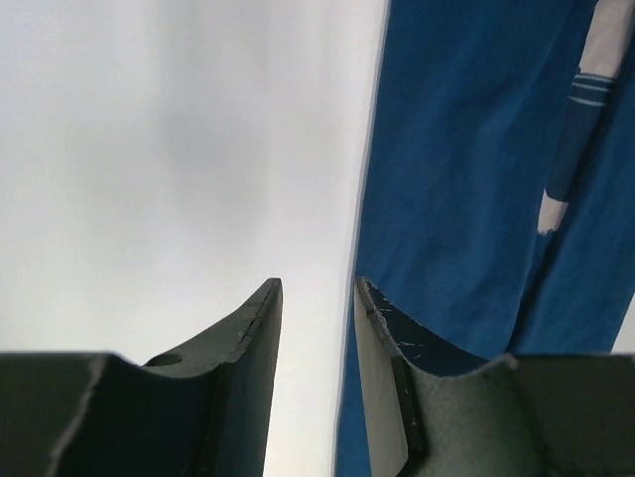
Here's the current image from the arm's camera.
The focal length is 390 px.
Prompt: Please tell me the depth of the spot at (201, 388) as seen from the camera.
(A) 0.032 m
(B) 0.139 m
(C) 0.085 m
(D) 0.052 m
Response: (D) 0.052 m

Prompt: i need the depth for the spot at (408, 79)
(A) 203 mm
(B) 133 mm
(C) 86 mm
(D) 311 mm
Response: (A) 203 mm

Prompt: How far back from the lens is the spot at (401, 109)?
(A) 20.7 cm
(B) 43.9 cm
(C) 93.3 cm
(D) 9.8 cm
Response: (A) 20.7 cm

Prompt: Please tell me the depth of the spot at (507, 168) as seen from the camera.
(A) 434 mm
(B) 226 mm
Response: (B) 226 mm

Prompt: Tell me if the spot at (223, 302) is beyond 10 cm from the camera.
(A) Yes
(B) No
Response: (A) Yes

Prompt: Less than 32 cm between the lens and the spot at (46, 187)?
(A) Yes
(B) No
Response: (A) Yes

